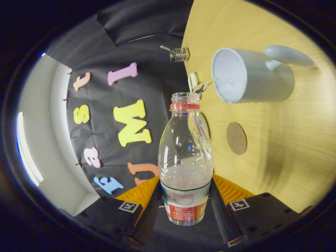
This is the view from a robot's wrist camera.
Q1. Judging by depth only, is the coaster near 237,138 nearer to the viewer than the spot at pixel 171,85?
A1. Yes

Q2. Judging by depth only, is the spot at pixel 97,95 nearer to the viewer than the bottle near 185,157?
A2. No

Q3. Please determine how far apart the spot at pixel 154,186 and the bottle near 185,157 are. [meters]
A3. 0.054 meters

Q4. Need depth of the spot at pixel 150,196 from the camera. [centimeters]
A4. 8.7 centimeters

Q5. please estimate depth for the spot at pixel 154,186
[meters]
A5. 0.107 meters

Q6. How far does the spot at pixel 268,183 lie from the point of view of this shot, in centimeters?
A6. 16.1 centimeters

